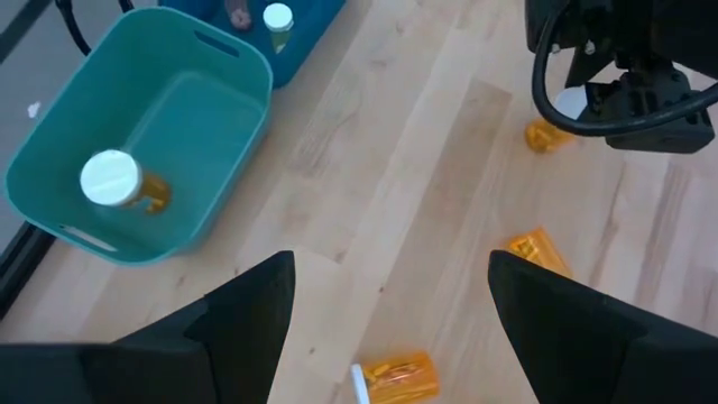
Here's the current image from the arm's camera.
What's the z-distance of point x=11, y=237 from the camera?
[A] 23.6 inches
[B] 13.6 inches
B
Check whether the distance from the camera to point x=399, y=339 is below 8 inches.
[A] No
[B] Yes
A
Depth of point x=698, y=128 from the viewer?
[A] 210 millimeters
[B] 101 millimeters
A
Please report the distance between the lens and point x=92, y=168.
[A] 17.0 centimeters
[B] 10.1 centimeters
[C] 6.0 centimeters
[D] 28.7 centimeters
D
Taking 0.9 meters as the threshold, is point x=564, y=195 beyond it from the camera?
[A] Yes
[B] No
B
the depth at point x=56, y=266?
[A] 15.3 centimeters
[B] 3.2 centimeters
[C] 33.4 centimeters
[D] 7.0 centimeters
C
